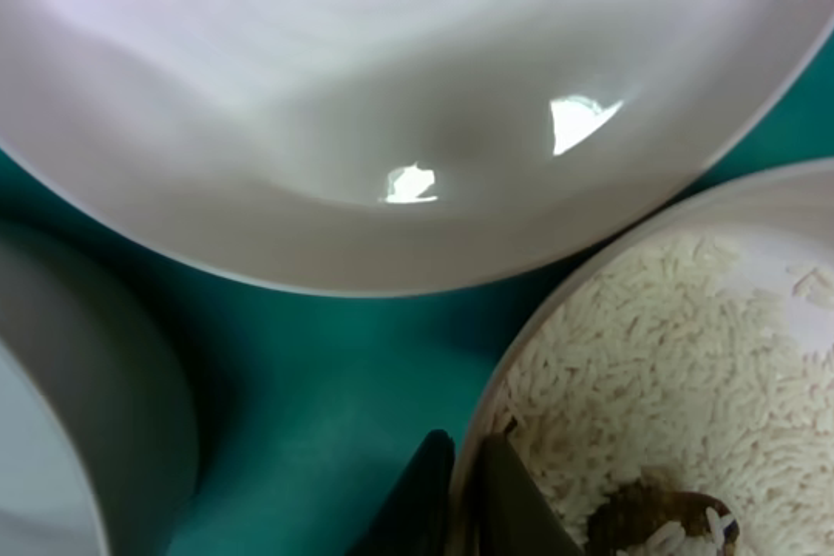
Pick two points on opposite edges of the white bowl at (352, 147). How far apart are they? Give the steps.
Actual size ≈ 13.2 cm
Edge pixels: (3, 147), (729, 147)
Size in pixels = 729 - 3 = 726 px
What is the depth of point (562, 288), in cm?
10.3
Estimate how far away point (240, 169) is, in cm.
10.9
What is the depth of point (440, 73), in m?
0.104
